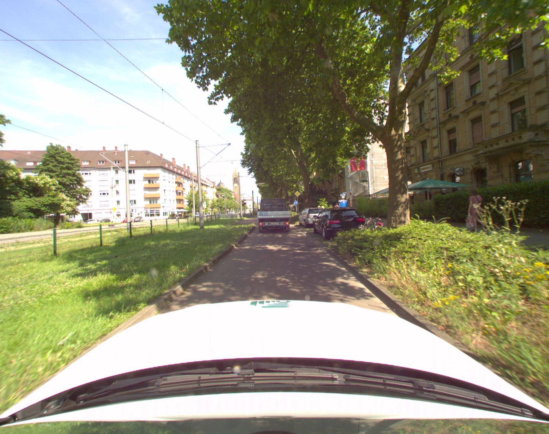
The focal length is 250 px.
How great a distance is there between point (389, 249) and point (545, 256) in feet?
7.88

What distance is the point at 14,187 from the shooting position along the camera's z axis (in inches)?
1339

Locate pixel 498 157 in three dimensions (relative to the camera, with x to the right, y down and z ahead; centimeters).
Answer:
(1518, -405, 1720)

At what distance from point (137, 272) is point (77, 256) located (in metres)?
4.90

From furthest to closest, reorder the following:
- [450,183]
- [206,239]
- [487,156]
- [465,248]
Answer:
[450,183] > [487,156] > [206,239] > [465,248]

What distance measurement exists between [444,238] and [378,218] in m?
3.89

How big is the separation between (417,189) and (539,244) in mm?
19308

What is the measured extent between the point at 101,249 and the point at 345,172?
37.8m

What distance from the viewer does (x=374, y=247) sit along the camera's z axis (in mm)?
6323

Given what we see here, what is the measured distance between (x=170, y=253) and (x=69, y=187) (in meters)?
53.7

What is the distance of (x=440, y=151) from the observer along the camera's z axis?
22.6m

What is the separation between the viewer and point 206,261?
6.88 m

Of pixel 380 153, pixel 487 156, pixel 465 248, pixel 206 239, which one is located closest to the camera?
pixel 465 248

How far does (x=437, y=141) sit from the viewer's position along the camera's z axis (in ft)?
75.1

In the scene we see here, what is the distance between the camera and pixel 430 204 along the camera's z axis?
55.8ft

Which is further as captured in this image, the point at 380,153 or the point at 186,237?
the point at 380,153

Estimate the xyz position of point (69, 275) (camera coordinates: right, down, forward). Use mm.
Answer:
(-5258, 1463, 6256)

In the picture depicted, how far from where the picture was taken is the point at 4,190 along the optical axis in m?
32.5

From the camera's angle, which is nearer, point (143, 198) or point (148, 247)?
point (148, 247)

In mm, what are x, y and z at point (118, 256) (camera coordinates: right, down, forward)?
(-5707, 1417, 8928)

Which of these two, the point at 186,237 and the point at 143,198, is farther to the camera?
the point at 143,198

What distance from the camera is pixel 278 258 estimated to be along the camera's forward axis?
25.4ft

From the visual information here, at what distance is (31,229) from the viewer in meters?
32.1
